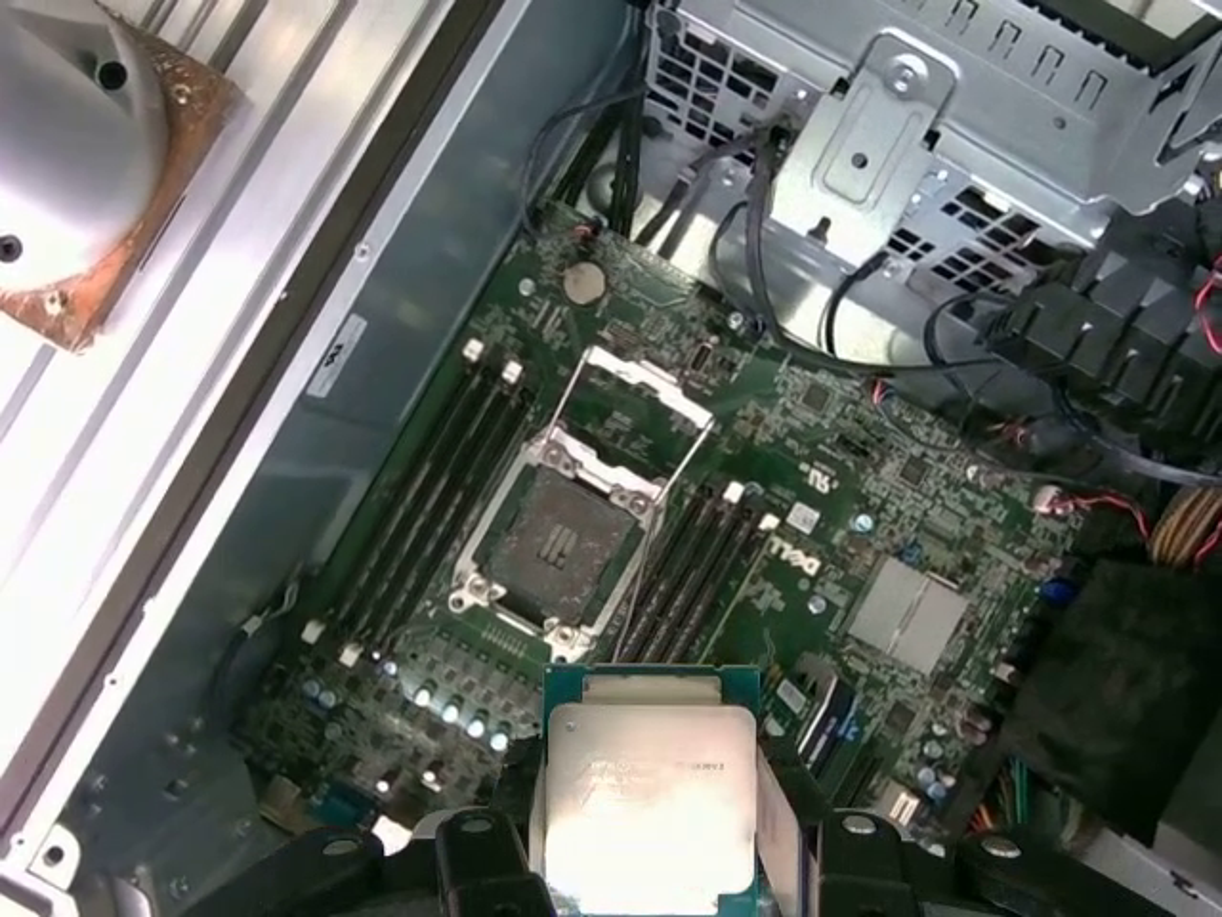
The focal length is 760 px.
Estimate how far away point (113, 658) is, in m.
0.207
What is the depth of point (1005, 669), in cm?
35.5
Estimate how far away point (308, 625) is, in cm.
34.6
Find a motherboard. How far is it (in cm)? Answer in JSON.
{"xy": [617, 482], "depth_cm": 35.1}
